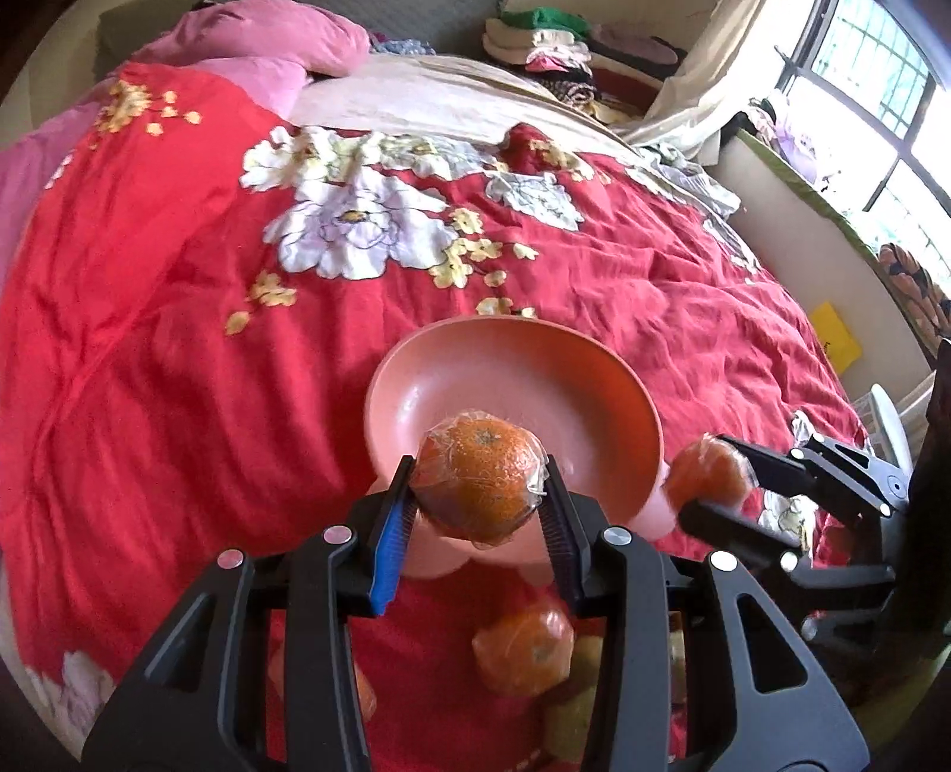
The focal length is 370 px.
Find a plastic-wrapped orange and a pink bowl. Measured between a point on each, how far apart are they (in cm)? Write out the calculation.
Plastic-wrapped orange: pixel (476, 481), depth ≈ 9.2 cm
Pink bowl: pixel (542, 376), depth ≈ 21.2 cm
Difference in the image plane ≈ 4.8 cm
Depth difference = 21.2 − 9.2 = 12.0 cm
Straight-line distance = √(difference in the image plane² + depth difference²) = √(4.8² + 12.0²) = 12.9 cm
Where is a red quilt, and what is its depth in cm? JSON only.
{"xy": [183, 395], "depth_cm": 14.9}
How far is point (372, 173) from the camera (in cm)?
29.8
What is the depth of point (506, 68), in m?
1.158
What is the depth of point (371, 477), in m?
0.154
